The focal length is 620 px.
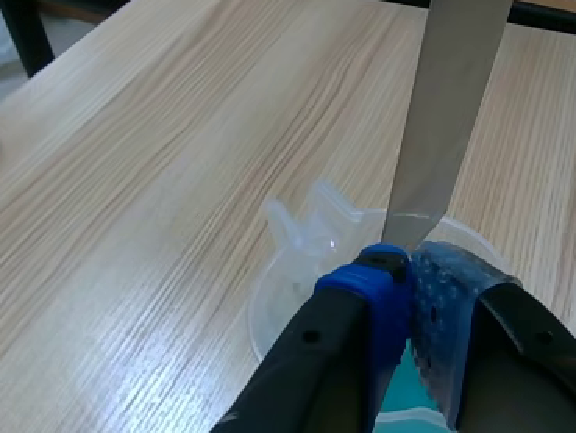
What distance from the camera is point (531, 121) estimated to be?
0.419 m

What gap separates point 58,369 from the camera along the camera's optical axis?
0.309 meters

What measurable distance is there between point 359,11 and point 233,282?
0.315m

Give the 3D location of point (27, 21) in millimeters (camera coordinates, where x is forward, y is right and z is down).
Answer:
(1304, -514, -388)

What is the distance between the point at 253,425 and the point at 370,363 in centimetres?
3.5

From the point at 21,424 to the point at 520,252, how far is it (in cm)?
26.7

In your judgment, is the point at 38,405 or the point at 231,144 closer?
the point at 38,405

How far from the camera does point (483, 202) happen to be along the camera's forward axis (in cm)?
36.5

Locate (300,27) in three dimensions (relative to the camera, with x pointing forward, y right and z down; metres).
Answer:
(0.535, 0.012, -0.161)

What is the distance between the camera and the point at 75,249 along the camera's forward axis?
0.366m

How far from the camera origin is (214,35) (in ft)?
1.752

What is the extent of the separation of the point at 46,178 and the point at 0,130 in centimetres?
6.9

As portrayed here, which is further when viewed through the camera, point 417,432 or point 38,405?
point 38,405

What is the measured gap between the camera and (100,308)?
334mm

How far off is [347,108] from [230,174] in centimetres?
10.3

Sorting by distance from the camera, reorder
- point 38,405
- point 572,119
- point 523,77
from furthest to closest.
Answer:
point 523,77 → point 572,119 → point 38,405

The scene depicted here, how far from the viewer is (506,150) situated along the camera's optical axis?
398 mm

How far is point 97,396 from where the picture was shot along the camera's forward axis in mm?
296

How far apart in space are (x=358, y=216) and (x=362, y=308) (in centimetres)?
15.2

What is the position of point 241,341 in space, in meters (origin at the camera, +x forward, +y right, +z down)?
(0.310, -0.023, 0.063)

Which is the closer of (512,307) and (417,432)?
(512,307)

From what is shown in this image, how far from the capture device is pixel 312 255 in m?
0.251

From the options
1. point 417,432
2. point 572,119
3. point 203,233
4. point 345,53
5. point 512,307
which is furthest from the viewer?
point 345,53
